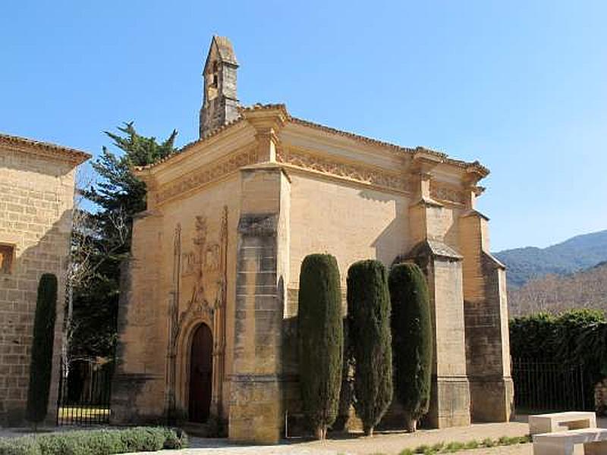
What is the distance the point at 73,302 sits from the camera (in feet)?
83.6

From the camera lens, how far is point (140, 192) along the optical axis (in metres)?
27.9

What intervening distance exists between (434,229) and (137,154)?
16.8 m

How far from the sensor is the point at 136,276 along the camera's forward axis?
17453 mm

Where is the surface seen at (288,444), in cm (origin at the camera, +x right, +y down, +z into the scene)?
(-28, 413, 1215)

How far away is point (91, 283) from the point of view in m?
25.7

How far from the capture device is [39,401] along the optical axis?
1452cm

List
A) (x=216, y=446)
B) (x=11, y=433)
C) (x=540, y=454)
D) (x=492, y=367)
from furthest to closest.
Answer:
(x=492, y=367), (x=11, y=433), (x=216, y=446), (x=540, y=454)

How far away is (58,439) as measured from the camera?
997 cm

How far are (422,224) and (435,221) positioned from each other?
0.44 meters

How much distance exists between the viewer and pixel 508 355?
17.2 m

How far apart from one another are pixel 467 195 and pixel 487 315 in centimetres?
348

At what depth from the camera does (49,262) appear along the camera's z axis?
55.0 feet

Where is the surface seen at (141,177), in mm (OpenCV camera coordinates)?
(-4656, -1429, 18297)

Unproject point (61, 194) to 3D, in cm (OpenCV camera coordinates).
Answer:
(-656, -90, 1727)

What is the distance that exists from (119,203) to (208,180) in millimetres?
12830

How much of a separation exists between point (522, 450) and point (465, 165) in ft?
29.6

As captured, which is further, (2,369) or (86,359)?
(86,359)

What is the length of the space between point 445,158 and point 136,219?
865 cm

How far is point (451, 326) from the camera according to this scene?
15.5 meters

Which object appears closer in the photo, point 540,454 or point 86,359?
point 540,454

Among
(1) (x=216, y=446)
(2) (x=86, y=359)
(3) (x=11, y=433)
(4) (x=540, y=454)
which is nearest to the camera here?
(4) (x=540, y=454)

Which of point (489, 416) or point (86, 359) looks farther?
point (86, 359)
